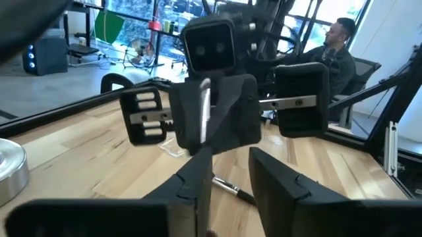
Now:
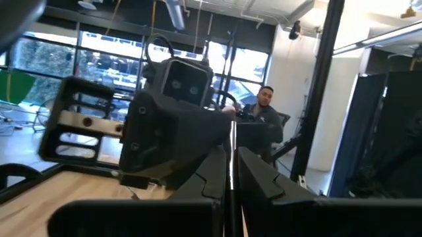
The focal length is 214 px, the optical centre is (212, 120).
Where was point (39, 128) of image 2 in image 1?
[127, 65]
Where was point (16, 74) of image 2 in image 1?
[109, 16]
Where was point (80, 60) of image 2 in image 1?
[159, 2]
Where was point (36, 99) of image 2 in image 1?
[124, 41]
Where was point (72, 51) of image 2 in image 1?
out of view
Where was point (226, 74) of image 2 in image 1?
[310, 16]
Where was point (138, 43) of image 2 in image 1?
out of view
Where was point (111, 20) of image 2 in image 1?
out of view
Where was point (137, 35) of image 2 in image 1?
out of view
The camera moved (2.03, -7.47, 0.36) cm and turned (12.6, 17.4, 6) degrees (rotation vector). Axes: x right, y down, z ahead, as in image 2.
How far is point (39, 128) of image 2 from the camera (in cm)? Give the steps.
Same point in image 1: (127, 65)
Lens distortion: small
Without the rotation = (127, 65) rotated by (-12.6, -17.4, -6) degrees = (39, 122)
Disparity in y = 122 − 128 = -6 px, too small to triangulate
Depth by eye ≈ 365.0 cm
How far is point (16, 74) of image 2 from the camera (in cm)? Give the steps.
Same point in image 1: (109, 16)
Lens distortion: small
Without the rotation = (109, 16) rotated by (-12.6, -17.4, -6) degrees = (16, 69)
Disparity in y = 69 − 74 = -5 px, too small to triangulate
Depth by eye ≈ 388.2 cm
